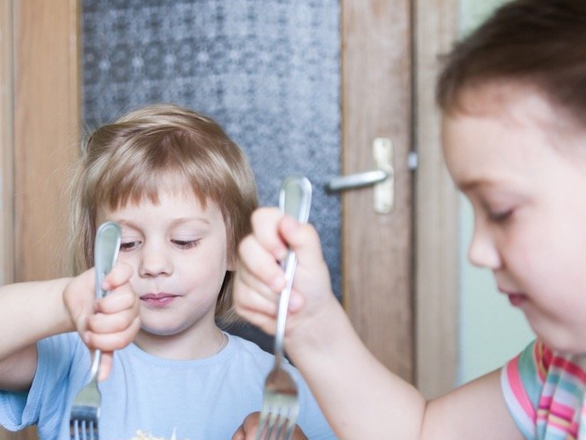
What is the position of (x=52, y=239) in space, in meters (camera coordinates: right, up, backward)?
(-0.58, -0.05, -2.35)

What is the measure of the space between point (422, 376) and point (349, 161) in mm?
530

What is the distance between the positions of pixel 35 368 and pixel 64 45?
125 cm

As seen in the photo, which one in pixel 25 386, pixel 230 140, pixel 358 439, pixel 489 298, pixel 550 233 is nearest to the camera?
pixel 550 233

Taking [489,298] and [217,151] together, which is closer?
[217,151]

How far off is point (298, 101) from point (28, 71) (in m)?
0.67

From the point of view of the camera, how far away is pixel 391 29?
238 cm

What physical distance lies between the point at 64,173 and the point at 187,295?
3.44ft

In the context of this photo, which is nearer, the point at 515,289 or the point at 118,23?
the point at 515,289

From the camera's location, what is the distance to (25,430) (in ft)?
7.56

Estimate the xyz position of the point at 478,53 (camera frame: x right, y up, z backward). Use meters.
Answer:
(0.15, 0.14, -0.83)

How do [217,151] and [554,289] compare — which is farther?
[217,151]

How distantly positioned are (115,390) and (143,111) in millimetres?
475

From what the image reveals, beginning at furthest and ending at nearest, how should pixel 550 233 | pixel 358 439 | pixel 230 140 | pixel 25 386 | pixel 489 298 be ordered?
pixel 489 298 > pixel 230 140 > pixel 25 386 > pixel 358 439 > pixel 550 233

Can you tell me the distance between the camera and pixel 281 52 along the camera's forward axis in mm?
2395

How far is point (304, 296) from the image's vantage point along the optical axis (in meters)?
0.92

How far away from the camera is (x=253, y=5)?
94.1 inches

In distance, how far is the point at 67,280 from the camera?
1.12 metres

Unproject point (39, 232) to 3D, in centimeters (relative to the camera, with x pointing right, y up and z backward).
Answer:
(-62, -3, -237)

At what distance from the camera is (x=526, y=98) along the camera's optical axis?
0.77m

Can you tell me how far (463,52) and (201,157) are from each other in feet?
2.34

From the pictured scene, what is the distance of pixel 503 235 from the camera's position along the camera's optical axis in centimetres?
78

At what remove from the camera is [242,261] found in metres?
0.87
